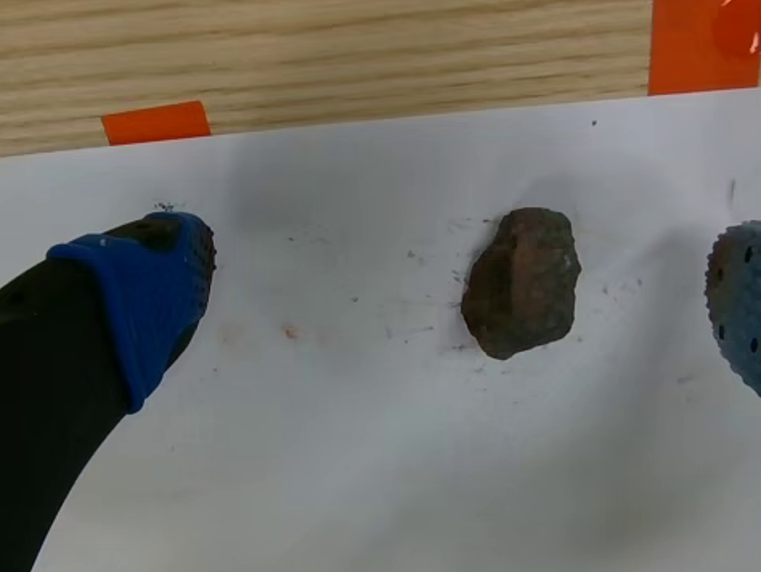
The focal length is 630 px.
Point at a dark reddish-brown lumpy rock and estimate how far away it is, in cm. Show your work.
Pixel: (520, 288)
Edges: (510, 356), (532, 208)
Size in pixels = sqrt((532 - 510)^2 + (356 - 208)^2) = 150 px
Physical size ≈ 2.8 cm
Depth = focal length * physical size / size in pixels = 630 * 2.8 / 150 = 11.8 cm
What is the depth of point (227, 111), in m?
0.119
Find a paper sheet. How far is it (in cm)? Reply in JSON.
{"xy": [357, 463], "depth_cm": 15.0}
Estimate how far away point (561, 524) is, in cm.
15.8
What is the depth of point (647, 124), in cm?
11.9
